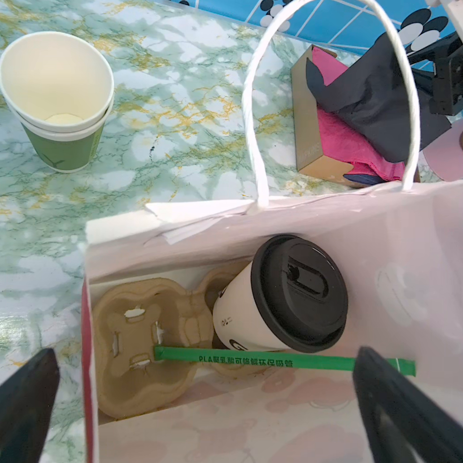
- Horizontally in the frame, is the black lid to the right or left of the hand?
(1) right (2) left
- 1
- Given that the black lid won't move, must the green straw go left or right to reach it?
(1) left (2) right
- 2
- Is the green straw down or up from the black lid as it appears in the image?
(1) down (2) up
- 1
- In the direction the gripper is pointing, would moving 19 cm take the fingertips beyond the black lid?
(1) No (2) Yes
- 2
